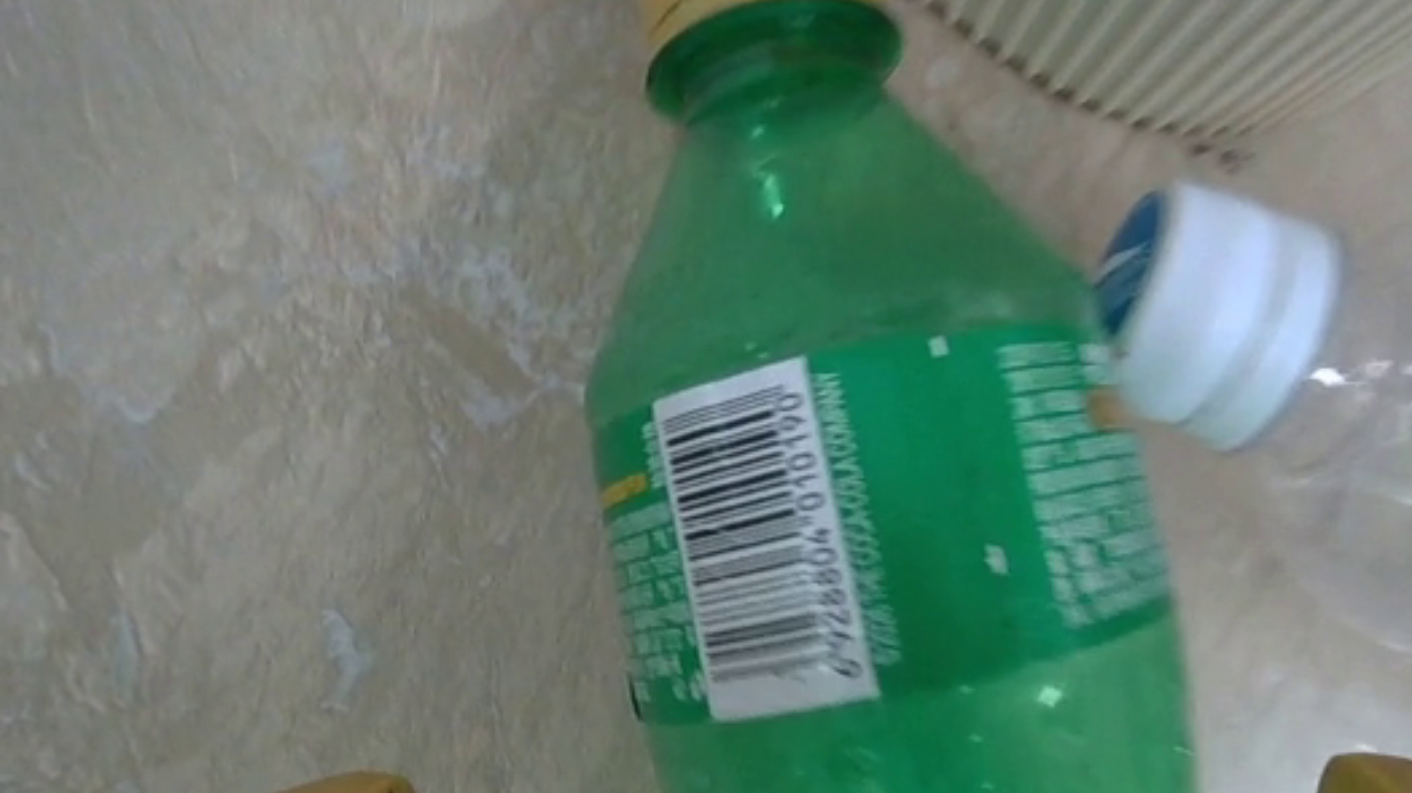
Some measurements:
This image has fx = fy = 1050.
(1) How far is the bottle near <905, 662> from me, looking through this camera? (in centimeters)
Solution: ~9.2 cm
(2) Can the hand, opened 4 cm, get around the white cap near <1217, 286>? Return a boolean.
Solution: true
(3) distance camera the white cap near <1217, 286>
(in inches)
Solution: ~4.9 in
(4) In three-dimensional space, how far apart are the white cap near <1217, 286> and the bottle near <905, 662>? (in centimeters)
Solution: ~6.2 cm
